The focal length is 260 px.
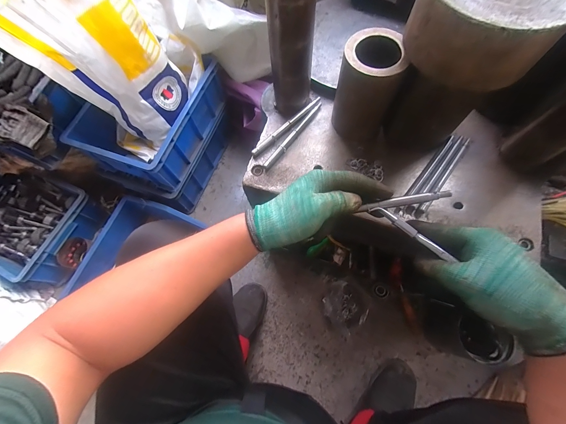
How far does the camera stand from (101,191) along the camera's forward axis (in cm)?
80.7

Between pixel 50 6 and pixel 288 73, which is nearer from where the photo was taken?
pixel 288 73

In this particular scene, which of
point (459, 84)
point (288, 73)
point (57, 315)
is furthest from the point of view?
point (288, 73)

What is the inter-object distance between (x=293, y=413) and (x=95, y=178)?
0.84 m

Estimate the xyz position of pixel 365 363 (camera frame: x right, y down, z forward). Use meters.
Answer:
(0.229, 0.422, 0.716)

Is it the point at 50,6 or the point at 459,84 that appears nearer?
the point at 459,84

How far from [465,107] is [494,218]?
0.17 metres

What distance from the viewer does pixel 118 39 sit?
0.53 metres

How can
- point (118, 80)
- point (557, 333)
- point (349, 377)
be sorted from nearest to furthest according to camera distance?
1. point (557, 333)
2. point (118, 80)
3. point (349, 377)

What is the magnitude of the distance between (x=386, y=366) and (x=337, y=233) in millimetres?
383

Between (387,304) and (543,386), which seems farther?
(387,304)

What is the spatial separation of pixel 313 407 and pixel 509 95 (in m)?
0.59

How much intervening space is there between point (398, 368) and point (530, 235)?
18.82 inches

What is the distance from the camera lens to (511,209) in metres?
0.40

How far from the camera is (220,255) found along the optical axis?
30.2 centimetres

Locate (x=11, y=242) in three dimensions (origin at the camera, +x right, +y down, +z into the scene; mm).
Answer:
(-852, 96, 809)

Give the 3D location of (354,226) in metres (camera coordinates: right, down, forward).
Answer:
(0.214, 0.045, 0.772)

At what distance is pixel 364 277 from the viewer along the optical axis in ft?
2.49

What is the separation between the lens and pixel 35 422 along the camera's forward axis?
194mm

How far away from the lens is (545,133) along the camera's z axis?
363 millimetres

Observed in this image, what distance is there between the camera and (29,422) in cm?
19.2

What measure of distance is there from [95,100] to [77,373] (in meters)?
0.64

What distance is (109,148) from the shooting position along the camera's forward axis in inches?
30.45
